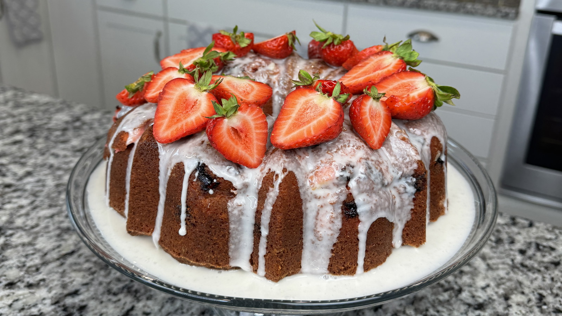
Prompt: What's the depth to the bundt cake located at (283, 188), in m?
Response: 0.532 metres

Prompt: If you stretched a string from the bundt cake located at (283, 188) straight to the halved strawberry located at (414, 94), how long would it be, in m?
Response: 0.129 metres

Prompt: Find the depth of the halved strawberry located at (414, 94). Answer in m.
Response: 0.573 metres

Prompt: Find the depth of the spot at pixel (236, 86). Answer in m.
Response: 0.572 metres

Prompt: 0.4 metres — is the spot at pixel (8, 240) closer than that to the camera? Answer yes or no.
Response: No

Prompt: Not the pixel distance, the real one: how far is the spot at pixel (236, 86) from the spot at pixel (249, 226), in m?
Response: 0.108 metres

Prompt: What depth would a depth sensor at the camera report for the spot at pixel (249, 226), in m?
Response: 0.544 metres

